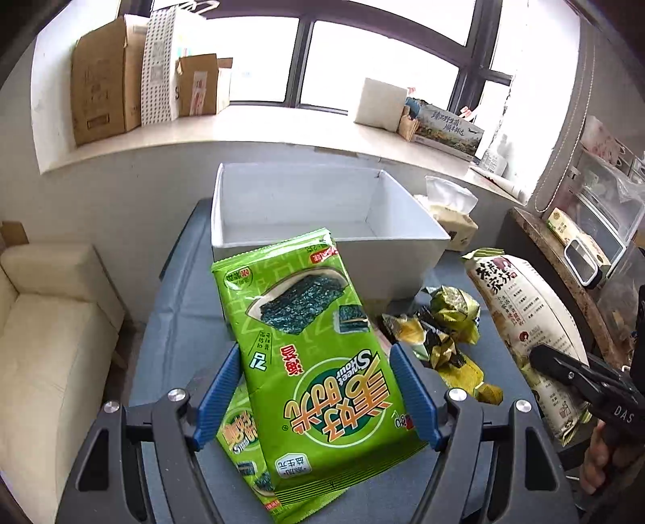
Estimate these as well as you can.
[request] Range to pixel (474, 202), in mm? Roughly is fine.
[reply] Roughly 430 millimetres from the viewpoint.
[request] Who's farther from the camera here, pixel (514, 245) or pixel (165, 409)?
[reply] Probably pixel (514, 245).
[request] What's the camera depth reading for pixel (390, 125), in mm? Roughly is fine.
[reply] I'd estimate 716 millimetres.
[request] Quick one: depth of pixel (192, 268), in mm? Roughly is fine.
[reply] Estimated at 337 millimetres.
